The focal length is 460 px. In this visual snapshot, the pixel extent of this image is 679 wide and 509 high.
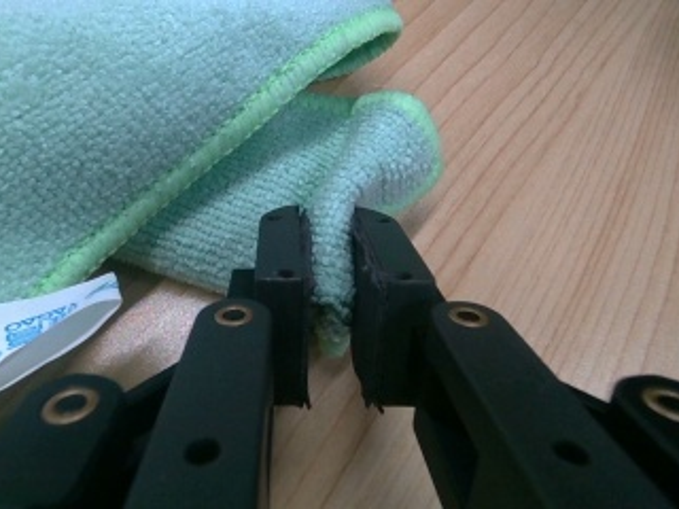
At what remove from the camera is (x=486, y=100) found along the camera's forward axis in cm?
16.2

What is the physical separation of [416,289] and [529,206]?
8.2 cm

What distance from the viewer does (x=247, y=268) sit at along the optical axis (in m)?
0.09

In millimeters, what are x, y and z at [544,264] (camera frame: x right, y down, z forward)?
(57, 3, 135)

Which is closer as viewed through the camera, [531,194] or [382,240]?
[382,240]

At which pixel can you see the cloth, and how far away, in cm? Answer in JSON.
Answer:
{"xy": [332, 278], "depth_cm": 9.2}

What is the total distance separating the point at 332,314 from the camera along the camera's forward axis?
91 millimetres

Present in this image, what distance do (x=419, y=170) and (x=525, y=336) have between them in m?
0.05

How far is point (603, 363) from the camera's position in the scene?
12.4 centimetres

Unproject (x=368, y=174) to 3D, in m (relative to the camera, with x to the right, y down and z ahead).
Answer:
(0.006, -0.018, 0.103)

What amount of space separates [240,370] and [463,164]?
4.27 inches

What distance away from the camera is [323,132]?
11.9 cm

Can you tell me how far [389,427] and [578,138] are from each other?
0.12 metres

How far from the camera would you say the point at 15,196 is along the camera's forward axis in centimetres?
8.0

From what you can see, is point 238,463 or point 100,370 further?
point 100,370

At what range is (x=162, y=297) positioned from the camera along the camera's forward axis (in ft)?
0.33

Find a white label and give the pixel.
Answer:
(5, 344)

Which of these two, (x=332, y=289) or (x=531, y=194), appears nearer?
(x=332, y=289)

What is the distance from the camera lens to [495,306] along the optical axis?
0.12 m
